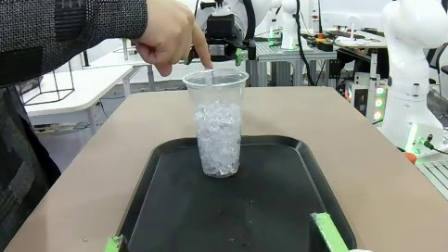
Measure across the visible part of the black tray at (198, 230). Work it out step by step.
Actual size: about 26.5 cm
Opposite edges: (127, 214), (340, 208)
Apparent size = sqrt((340 - 127)^2 + (214 - 208)^2) = 213 px
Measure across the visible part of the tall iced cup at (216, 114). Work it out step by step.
Actual size: about 16.1 cm
Opposite edges: (216, 69), (216, 177)
Apparent size = 177 - 69 = 108 px
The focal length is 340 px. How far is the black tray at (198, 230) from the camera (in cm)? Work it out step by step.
Distance from the camera = focal length * actual size / apparent size = 340 * 26.5 / 213 = 42.3 cm
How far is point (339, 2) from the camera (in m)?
2.26
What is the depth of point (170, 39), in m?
0.38
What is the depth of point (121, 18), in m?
0.33
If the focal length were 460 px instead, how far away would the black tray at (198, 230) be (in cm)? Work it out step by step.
Distance from the camera = focal length * actual size / apparent size = 460 * 26.5 / 213 = 57.2 cm
